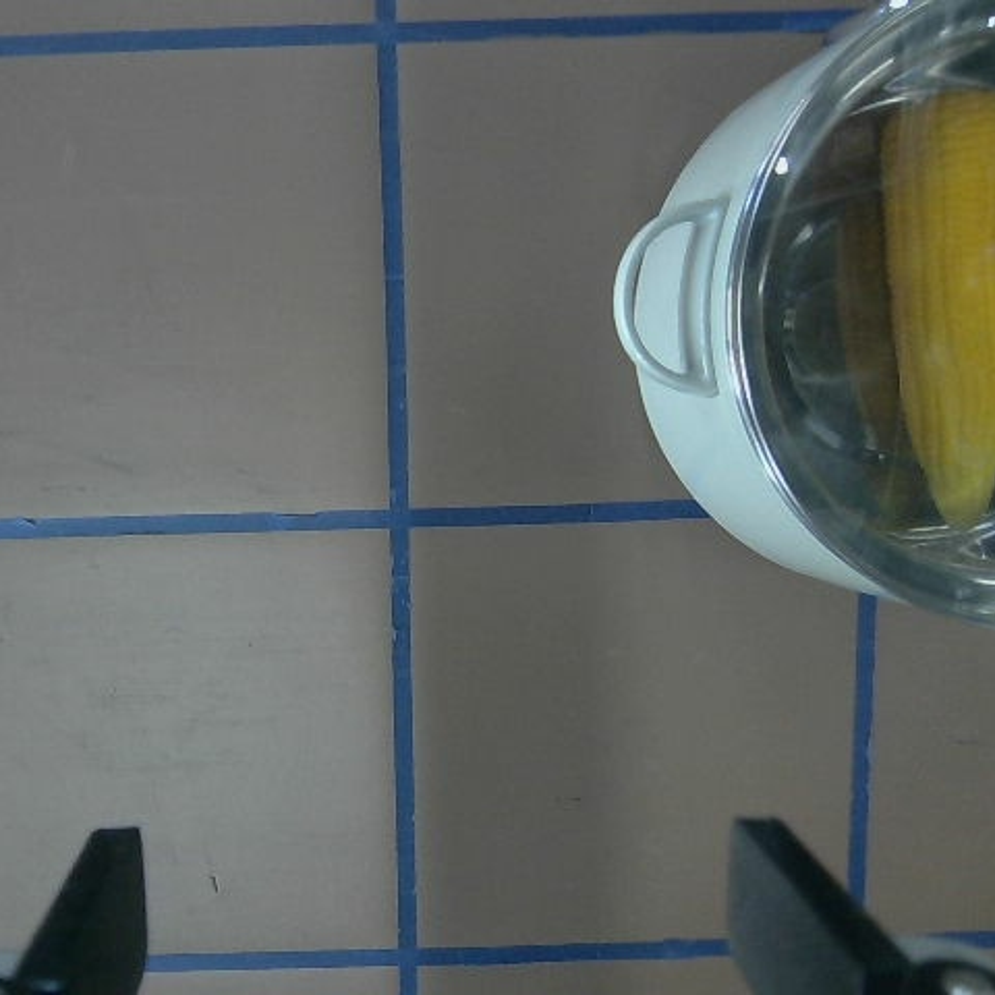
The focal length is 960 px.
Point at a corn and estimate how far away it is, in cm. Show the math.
Pixel: (956, 314)
Edge pixels: (947, 94), (947, 521)
Span in the image = 521 − 94 = 427 px
Actual span ≈ 17.7 cm
Distance = focal length × actual span / span in the image = 960 × 17.7 / 427 = 39.8 cm
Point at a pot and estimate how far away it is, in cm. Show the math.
Pixel: (701, 415)
Edge pixels: (811, 57), (811, 575)
Span in the image = 575 − 57 = 518 px
Actual span ≈ 20.3 cm
Distance = focal length × actual span / span in the image = 960 × 20.3 / 518 = 37.6 cm
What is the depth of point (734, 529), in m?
0.441
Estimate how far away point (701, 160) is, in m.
0.429
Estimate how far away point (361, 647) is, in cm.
49.9
